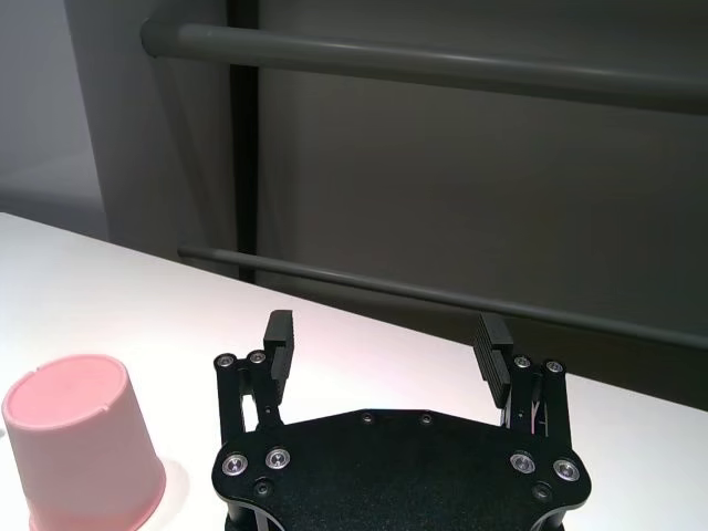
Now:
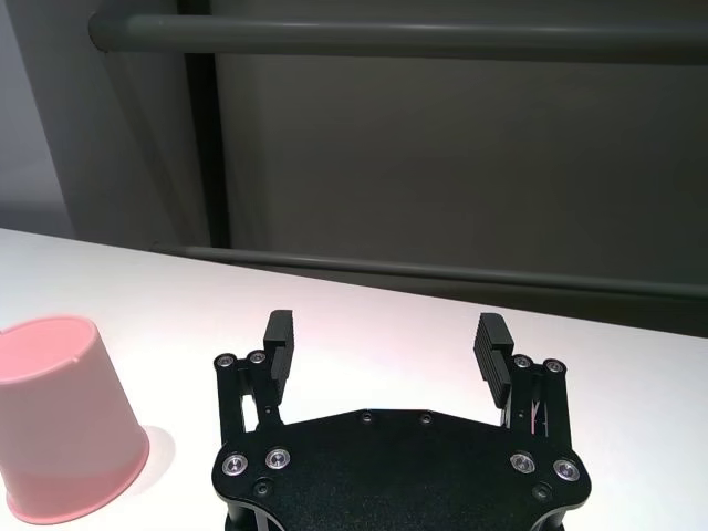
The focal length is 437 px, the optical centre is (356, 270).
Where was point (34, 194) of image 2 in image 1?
[73, 191]
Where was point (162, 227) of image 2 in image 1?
[190, 227]
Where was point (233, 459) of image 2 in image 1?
on the gripper
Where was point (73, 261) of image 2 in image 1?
[104, 266]
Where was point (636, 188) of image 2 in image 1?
[671, 233]
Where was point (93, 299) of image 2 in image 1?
[121, 310]
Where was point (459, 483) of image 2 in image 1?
on the gripper
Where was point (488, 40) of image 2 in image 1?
[534, 78]
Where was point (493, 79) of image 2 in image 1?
[535, 110]
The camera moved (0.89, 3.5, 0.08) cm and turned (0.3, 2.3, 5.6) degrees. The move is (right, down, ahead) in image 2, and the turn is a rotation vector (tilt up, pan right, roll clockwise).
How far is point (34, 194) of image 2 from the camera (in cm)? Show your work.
Same point in image 1: (73, 191)
Lens distortion: small
Corrected for the turn = (73, 191) rotated by (-0.3, -2.3, -5.6) degrees = (41, 221)
Shift in y = 221 − 194 = 27 px
Pixels from centre = 221 − 270 = -49 px
Depth = (focal length × move down − pixels from centre × move ahead) ÷ shift = (437 × 3.5 − (-49) × 0.08) ÷ 27 = (1529.5 − (-3.92)) ÷ 27 = 1533.42 ÷ 27 = 56.8 cm
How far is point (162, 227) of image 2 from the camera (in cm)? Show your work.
Same point in image 1: (190, 227)
Lens distortion: small
Corrected for the turn = (190, 227) rotated by (-0.3, -2.3, -5.6) degrees = (166, 246)
Shift in y = 246 − 227 = 19 px
Pixels from centre = 246 − 270 = -24 px
Depth = (focal length × move down − pixels from centre × move ahead) ÷ shift = (437 × 3.5 − (-24) × 0.08) ÷ 19 = (1529.5 − (-1.92)) ÷ 19 = 1531.42 ÷ 19 = 80.6 cm
